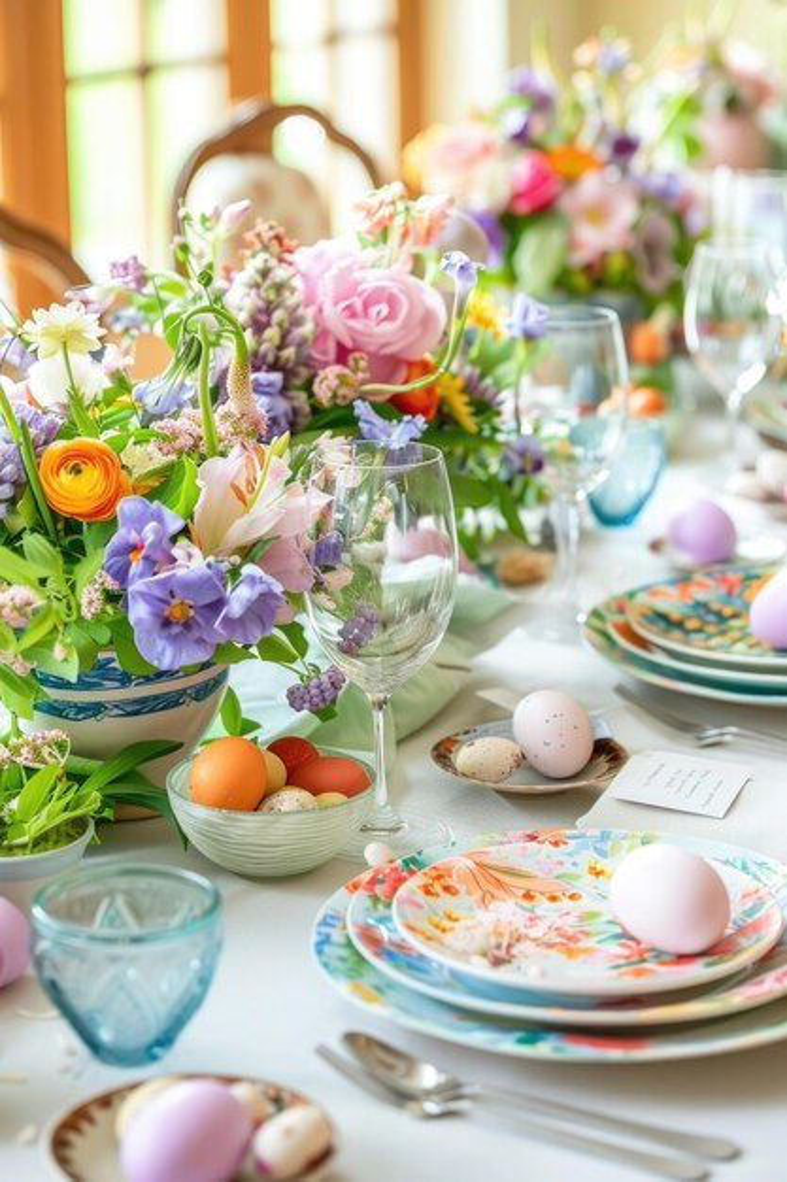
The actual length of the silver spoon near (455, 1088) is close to 0.18 meters.
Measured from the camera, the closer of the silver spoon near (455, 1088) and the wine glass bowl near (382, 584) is the silver spoon.
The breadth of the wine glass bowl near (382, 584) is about 0.08 meters.
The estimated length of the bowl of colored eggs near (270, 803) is 0.10 meters.
